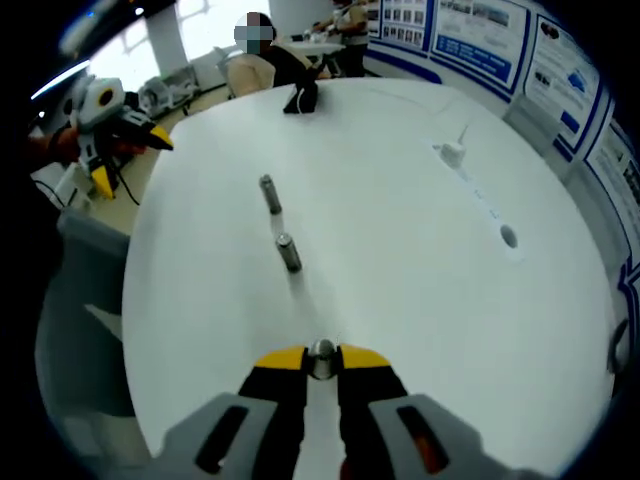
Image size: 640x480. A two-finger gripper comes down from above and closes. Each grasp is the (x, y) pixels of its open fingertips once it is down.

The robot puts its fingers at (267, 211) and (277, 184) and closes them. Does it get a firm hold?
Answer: Yes

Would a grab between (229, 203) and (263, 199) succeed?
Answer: No

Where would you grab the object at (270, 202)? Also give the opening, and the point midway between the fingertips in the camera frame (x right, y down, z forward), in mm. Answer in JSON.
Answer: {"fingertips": [[254, 196], [290, 197]], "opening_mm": 45, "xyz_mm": [-60, -59, 235]}

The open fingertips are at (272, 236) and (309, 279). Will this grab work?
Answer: Yes

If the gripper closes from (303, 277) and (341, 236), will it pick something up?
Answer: No

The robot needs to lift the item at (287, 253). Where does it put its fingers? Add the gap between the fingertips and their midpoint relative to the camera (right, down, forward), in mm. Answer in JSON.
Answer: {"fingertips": [[272, 263], [307, 249]], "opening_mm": 36, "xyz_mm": [-32, 8, 197]}

